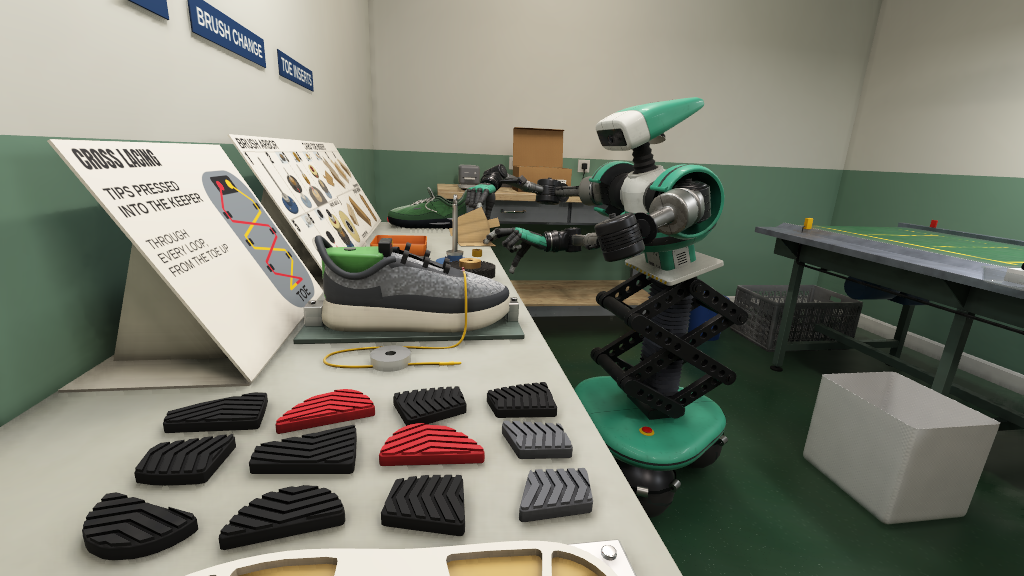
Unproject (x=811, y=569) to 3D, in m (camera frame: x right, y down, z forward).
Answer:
(0.856, 0.805, 1.323)

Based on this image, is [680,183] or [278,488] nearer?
[278,488]

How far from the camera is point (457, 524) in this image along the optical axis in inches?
12.34

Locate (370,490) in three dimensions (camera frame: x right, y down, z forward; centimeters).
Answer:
(-10.8, 15.5, 35.5)

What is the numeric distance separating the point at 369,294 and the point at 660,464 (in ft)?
3.656

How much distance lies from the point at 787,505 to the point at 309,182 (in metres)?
1.778

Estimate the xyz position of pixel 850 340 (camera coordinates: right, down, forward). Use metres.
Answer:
(1.872, 0.290, 2.560)

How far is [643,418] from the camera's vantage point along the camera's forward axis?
157.5 centimetres

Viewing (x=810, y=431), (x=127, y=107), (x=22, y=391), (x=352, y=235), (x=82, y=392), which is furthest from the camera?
(x=810, y=431)

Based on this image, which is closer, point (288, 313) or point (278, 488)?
point (278, 488)

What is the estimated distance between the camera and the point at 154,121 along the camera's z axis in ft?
2.124

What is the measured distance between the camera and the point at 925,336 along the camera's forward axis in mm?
2934

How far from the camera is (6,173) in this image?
42.4cm

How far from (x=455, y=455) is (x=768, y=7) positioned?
3815mm

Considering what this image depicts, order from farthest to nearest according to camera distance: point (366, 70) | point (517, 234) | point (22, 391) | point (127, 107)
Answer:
point (366, 70), point (517, 234), point (127, 107), point (22, 391)

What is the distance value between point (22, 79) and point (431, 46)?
2.730 metres

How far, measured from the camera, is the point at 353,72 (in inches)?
88.04

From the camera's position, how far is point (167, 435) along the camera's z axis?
41.0 centimetres

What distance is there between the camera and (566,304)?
2.826m

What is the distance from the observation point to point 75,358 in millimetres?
504

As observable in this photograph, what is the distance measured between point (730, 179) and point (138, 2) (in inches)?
138.44

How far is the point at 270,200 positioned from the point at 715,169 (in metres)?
3.226

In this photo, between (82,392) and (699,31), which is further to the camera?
(699,31)
